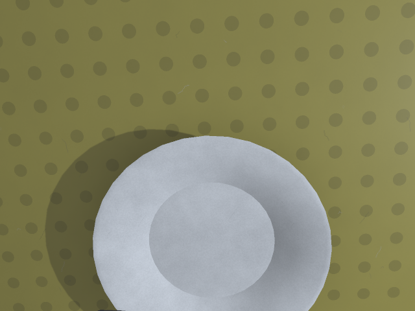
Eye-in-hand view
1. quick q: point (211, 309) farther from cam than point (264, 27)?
yes
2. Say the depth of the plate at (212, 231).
That's 24.1 cm.
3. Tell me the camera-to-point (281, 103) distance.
About 22.5 cm.
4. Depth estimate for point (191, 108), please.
It's 22.7 cm away.
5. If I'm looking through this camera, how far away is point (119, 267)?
Approximately 23.8 cm.
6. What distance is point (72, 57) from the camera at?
Roughly 22.2 cm from the viewpoint.
